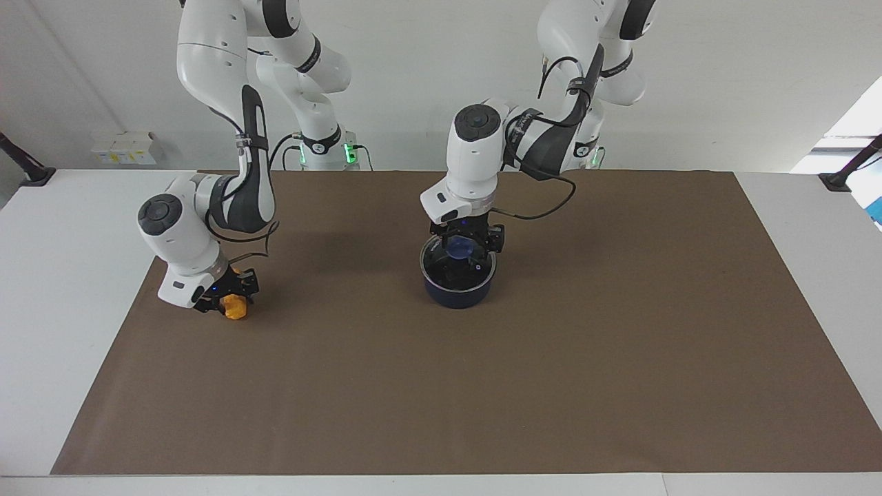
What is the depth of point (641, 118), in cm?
187.6
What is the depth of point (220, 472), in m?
0.775
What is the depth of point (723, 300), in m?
1.000
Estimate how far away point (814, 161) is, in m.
2.109
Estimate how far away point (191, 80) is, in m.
0.712
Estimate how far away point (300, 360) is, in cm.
90.0
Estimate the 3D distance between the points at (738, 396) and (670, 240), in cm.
39.9
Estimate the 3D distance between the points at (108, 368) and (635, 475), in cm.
106.8
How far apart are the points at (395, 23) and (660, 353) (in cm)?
136.4
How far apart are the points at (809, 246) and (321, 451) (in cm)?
128.7
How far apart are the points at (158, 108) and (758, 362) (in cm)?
221.5
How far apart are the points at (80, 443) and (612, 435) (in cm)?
101.0
